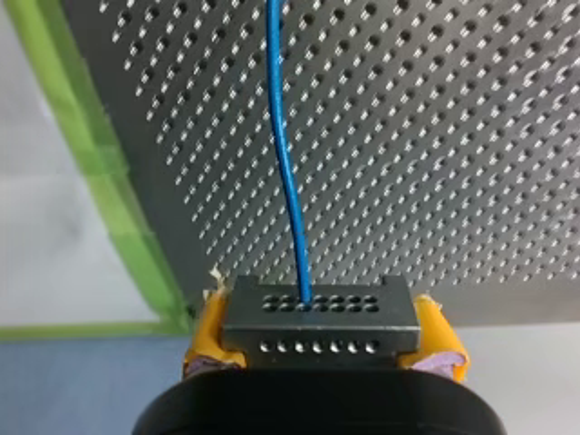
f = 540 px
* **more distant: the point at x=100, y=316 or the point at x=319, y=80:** the point at x=100, y=316
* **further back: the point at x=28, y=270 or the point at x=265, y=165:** the point at x=28, y=270
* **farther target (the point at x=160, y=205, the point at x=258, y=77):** the point at x=160, y=205
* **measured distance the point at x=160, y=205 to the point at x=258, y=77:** 16 cm
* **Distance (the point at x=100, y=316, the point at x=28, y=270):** 9 cm
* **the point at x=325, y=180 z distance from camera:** 43 cm
